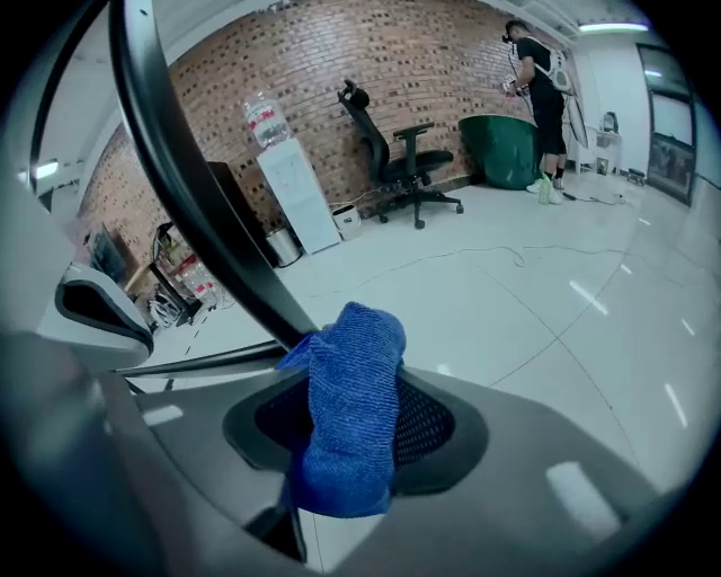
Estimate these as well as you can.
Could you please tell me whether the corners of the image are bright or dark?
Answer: The corners of the image are dark, as the view is enclosed in a rounded black border.
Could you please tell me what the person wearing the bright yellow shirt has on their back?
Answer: The shirt is black, not yellow; they have a white backpack-like item on.
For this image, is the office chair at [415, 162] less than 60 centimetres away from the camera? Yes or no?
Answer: no
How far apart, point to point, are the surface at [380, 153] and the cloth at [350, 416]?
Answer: approx 116.6 centimetres
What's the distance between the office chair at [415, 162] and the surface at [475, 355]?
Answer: About 96.4 centimetres, straight-line.
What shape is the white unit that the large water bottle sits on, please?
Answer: It is a tall, upright rectangular box shape.
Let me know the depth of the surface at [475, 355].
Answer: 38.2 centimetres or so.
